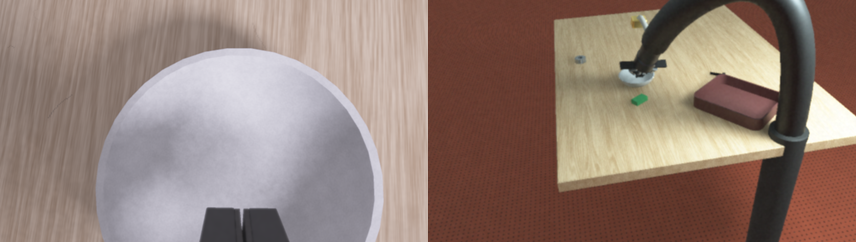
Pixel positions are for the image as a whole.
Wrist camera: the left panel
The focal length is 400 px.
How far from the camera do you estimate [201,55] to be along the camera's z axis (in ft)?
0.521

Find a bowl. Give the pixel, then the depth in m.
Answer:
(238, 153), 0.174 m

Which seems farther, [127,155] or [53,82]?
[53,82]

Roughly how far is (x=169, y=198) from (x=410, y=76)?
11.9 cm

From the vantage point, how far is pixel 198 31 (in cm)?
19.3

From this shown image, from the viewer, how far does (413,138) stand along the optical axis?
0.172m

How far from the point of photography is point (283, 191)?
168 mm

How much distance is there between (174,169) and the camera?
0.572 feet

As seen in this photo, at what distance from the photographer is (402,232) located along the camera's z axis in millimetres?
164

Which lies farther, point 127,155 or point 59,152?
point 59,152

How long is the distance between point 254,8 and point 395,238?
11.9 cm

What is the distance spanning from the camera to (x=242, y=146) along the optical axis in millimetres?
174

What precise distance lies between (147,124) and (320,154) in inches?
2.85

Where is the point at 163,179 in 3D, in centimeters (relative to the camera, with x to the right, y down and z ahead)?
(-2.2, 2.5, 17.2)

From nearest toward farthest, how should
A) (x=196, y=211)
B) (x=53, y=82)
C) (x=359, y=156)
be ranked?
(x=359, y=156) → (x=196, y=211) → (x=53, y=82)

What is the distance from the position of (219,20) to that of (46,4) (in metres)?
0.090

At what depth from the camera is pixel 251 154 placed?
0.173 metres

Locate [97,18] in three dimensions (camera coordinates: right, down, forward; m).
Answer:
(-0.058, -0.051, 0.200)
